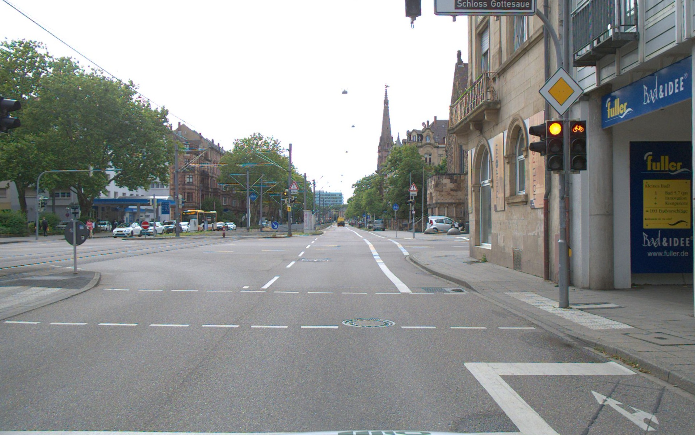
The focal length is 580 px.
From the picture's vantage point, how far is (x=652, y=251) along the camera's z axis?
12.4m

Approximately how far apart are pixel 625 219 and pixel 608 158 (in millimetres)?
1290

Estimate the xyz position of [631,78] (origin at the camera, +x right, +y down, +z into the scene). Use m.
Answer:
(5.27, -2.45, 11.06)

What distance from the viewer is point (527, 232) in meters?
15.3

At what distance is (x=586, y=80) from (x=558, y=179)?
84.0 inches

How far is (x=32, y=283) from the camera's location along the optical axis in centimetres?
1206

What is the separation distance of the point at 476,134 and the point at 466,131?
162 centimetres

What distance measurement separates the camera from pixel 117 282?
13.4 metres

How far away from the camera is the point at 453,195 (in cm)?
7225

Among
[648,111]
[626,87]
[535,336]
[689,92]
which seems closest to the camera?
[535,336]

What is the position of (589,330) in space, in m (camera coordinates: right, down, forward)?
(3.20, 1.50, 7.92)

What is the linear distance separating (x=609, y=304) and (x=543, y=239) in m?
4.01

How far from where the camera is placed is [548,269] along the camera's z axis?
1350 cm

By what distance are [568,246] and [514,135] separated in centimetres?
479

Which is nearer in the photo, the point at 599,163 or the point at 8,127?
the point at 8,127

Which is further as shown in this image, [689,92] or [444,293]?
[444,293]

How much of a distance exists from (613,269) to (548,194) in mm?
2256

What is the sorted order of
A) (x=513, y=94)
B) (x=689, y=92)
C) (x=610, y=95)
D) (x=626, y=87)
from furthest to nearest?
(x=513, y=94) > (x=610, y=95) > (x=626, y=87) > (x=689, y=92)

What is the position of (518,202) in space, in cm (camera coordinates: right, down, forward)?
(452, -30, 1599)

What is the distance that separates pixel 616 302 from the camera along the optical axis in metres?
10.3

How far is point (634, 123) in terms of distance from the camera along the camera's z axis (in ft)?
40.4

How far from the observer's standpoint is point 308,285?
13.4m

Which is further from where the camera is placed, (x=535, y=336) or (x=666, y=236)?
(x=666, y=236)
